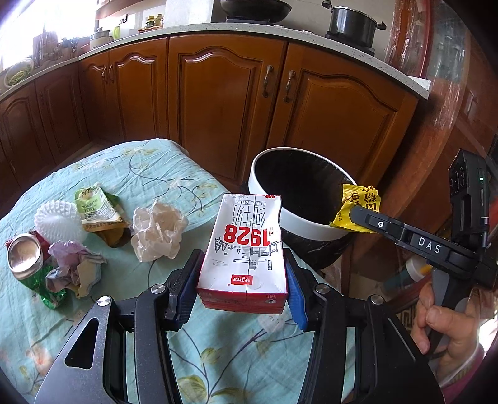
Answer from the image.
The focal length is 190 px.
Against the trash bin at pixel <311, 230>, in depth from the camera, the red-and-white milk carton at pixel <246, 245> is closer.
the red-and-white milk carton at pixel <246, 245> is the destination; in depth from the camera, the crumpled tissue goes closer
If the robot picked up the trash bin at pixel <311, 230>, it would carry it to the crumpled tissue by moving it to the left in the frame.
